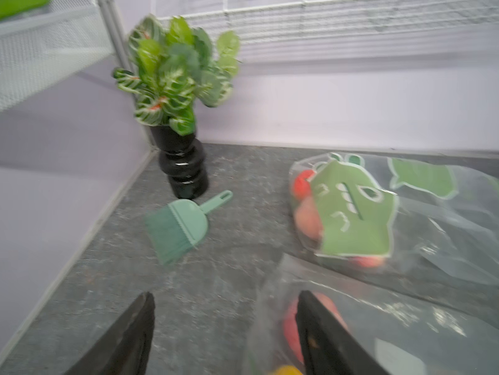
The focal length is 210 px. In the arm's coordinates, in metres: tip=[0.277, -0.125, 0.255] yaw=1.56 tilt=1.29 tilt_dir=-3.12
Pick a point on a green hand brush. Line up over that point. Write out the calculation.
Green hand brush: at (177, 225)
Spot straight below the gripper: below the picture
Error right in the picture ≈ -0.111 m
Error up in the picture ≈ 0.226 m
Picture right, in the arm's axes = (cos(yaw), sin(yaw)) = (cos(1.56), sin(1.56)) = (0.011, 1.000)
Picture up, in the arm's axes = (-sin(yaw), cos(yaw)) = (-1.000, 0.011)
Move = error right × picture right + error up × picture up = -0.111 × (0.011, 1.000) + 0.226 × (-1.000, 0.011) = (-0.227, -0.109) m
Target = tip + move = (0.277, -0.125) + (-0.227, -0.109) = (0.050, -0.234) m
Distance to move = √((-0.227)² + (-0.109)²) = 0.252 m
Lined up before moving (within 0.02 m)? 0.252 ≥ 0.02, so no
